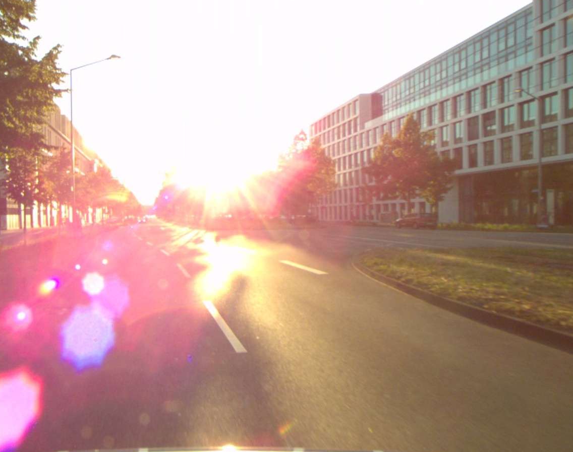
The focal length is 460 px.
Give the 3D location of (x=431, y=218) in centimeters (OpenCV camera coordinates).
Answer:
(1051, -59, 4167)

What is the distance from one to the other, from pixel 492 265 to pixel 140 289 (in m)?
9.05

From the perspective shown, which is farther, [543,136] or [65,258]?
[543,136]

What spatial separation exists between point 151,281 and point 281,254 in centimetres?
693

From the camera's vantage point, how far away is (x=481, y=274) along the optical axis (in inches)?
451

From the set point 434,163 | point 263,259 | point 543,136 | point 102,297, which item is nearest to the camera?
point 102,297

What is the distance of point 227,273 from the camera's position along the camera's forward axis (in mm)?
12349

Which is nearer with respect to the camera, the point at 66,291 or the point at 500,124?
the point at 66,291

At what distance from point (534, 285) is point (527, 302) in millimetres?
2426

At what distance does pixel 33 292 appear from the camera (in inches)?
317

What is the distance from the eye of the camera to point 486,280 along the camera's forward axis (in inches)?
397

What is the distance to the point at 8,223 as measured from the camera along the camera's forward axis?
53.6 metres

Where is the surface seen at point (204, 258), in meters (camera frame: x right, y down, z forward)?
(-2.96, 1.16, 16.15)

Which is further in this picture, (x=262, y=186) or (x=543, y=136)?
(x=262, y=186)

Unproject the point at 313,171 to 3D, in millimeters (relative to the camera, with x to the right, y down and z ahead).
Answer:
(2226, -6004, 53396)

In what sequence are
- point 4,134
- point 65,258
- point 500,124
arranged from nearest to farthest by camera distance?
point 4,134 < point 65,258 < point 500,124

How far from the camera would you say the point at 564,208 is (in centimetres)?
5808

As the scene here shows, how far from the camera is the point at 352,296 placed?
9403 mm

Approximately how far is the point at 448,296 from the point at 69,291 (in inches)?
283

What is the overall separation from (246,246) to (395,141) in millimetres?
36072

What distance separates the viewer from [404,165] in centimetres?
5267

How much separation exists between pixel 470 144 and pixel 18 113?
209 ft

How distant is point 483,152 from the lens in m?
65.3
